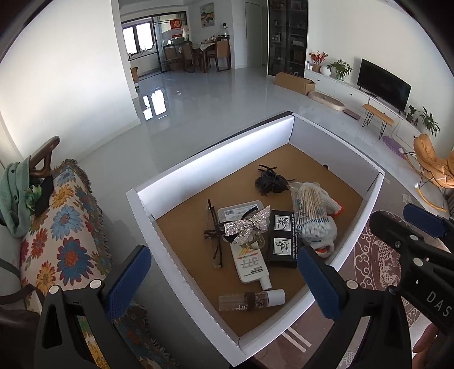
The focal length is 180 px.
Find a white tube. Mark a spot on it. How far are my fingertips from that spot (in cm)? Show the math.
Where the fingertips would meet: pixel (221, 242), depth ≈ 13.1 cm
White tube: pixel (251, 264), depth ≈ 26.6 cm
Forward = object depth - fingertip depth = 26.6 - 13.1 = 13.5 cm
Right of the fingertips ≈ 4.8 cm
Down from the fingertips ≈ 7.5 cm
Total distance = sqrt(forward^2 + right^2 + down^2) = sqrt(13.5^2 + 4.8^2 + 7.5^2) = 16.2 cm
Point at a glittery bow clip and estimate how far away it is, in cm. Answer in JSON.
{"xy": [247, 224], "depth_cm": 24.3}
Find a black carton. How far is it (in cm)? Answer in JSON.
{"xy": [281, 238], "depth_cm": 27.2}
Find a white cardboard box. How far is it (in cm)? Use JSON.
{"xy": [216, 153], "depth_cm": 33.9}
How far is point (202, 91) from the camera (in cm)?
235.3
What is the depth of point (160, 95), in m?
2.427
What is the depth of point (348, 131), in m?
1.532
